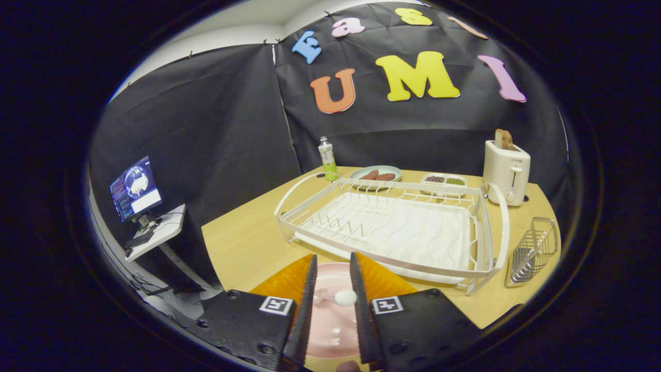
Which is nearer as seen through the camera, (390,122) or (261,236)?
(261,236)

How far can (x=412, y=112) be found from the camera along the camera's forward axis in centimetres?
61.8

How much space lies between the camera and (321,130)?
0.975m

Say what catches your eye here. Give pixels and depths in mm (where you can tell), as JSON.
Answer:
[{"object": "toaster", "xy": [506, 170]}, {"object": "orange mat", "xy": [281, 281], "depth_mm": 88}, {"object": "monitor", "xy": [135, 188]}, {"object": "white spoon", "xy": [343, 297]}, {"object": "rack", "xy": [392, 227], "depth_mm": 336}, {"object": "pink plate", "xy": [330, 320]}]

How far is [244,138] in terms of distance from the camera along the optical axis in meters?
0.773

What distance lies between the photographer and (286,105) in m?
0.923

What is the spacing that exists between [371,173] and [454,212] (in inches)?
17.09

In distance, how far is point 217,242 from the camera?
1.219 ft

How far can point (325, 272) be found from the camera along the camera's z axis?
23.3 centimetres

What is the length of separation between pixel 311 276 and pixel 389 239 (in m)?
0.239

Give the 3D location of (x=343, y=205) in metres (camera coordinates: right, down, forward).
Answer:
(0.024, 0.051, 0.468)

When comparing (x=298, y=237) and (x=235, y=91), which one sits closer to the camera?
(x=298, y=237)

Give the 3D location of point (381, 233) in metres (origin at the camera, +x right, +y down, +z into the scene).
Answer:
(0.097, 0.103, 0.327)

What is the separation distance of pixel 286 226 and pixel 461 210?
401mm

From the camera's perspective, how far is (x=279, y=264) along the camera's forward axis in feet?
0.947

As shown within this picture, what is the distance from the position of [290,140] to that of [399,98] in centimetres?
72.0

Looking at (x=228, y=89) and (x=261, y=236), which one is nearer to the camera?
(x=261, y=236)

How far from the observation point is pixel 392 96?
63.4 centimetres
